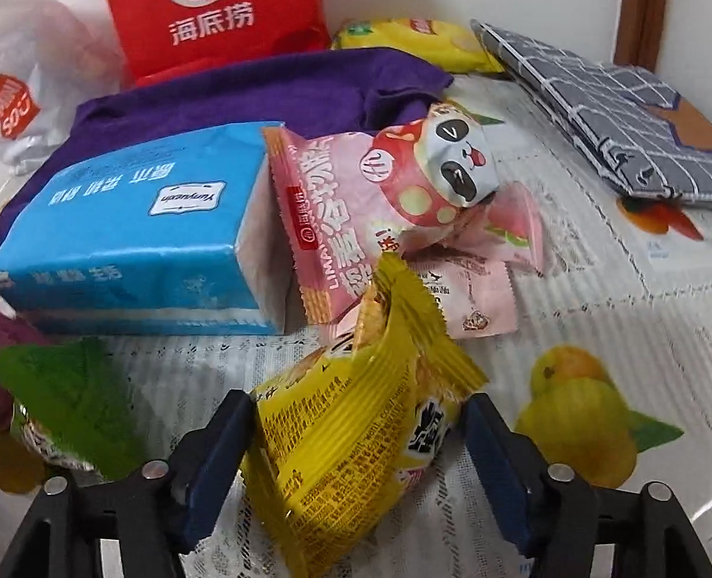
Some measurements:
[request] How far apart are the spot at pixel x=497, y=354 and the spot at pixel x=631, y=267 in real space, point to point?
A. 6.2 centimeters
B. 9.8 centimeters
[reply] B
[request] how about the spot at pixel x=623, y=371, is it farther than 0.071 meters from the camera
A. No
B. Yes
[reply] B
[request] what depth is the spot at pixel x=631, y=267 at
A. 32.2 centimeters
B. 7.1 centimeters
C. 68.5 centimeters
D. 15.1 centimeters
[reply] D
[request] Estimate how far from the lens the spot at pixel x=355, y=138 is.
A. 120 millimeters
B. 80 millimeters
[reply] A
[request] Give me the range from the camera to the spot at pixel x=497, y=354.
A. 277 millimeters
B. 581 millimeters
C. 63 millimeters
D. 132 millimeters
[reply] D
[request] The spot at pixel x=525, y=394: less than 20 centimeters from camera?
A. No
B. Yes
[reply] B
